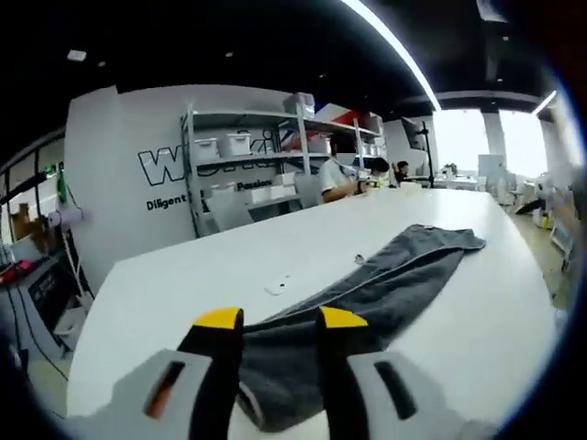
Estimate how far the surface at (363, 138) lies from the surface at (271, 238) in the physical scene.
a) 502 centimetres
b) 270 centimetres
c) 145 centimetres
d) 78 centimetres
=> a)
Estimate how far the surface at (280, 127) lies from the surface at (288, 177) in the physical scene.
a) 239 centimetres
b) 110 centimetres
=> b)
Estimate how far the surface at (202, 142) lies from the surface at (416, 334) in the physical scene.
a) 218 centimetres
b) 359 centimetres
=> a)
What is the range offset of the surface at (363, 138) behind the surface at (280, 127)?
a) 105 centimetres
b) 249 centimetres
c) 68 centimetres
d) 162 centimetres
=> d)
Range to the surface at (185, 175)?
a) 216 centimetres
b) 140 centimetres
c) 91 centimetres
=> a)
